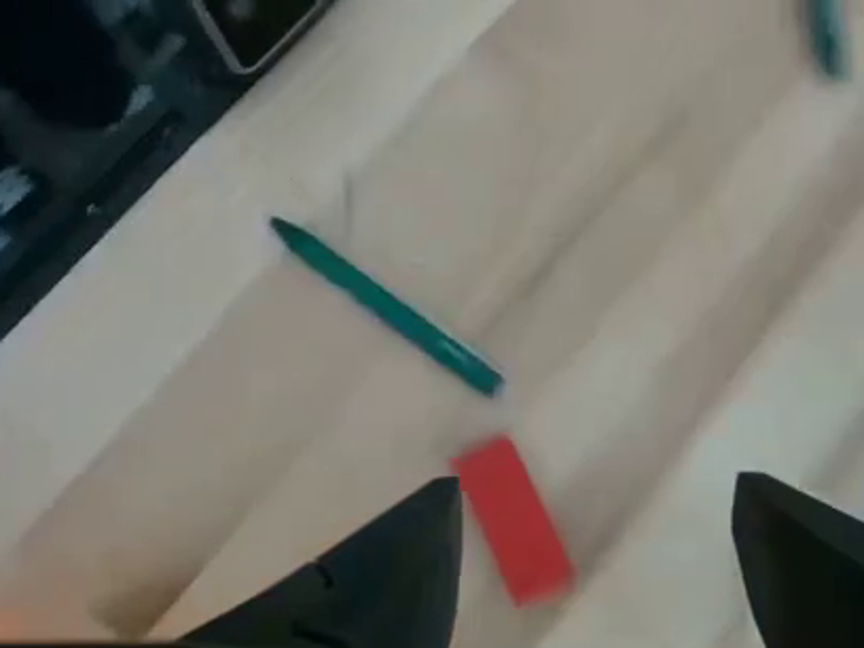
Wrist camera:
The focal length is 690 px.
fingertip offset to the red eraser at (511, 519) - 0.017 m to the left / 0.055 m down / 0.085 m forward
